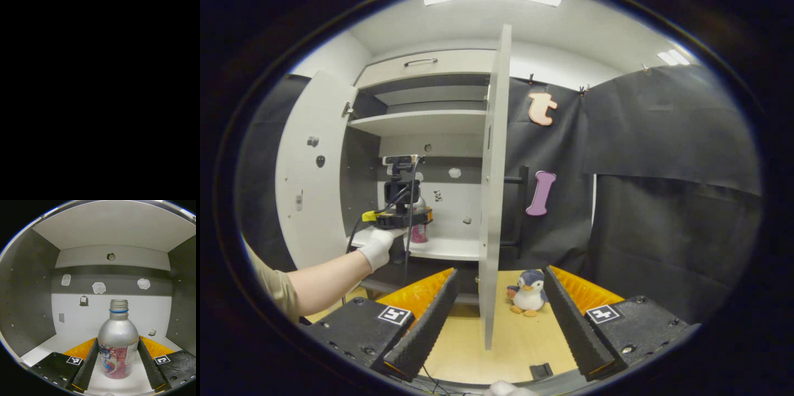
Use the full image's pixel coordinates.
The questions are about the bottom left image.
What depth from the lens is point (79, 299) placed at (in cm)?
28.1

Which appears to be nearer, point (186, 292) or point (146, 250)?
point (186, 292)

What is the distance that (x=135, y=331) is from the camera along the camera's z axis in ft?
0.33

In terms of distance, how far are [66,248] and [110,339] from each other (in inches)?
15.38

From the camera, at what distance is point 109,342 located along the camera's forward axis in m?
0.09

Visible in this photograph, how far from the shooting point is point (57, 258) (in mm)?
304

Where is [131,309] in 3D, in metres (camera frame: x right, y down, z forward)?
(0.104, 0.044, 0.255)

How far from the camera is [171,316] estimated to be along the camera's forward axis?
225 mm

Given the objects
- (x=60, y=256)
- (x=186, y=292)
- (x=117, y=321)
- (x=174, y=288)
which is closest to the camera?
(x=117, y=321)

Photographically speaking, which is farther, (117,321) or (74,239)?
(74,239)

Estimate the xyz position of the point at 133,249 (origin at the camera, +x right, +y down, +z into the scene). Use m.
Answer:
(0.114, -0.202, 0.250)

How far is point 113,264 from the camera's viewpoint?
10.31 inches

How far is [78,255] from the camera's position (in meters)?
0.28

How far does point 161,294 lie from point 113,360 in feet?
0.88

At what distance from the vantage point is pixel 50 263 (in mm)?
281

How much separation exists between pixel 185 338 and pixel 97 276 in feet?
1.19

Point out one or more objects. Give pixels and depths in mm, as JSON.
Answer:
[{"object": "silver bottle", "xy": [118, 341], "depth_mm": 89}, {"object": "white cabinet shelf", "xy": [54, 345], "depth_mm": 240}]

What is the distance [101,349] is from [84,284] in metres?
0.22
